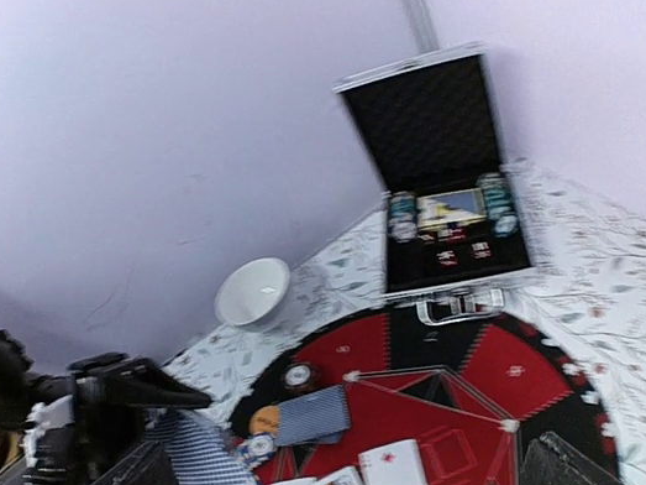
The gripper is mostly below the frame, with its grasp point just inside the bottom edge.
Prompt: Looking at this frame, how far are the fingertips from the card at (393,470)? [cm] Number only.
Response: 36.6

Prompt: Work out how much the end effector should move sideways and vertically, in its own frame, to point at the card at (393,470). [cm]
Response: right: 5.2 / down: 29.8

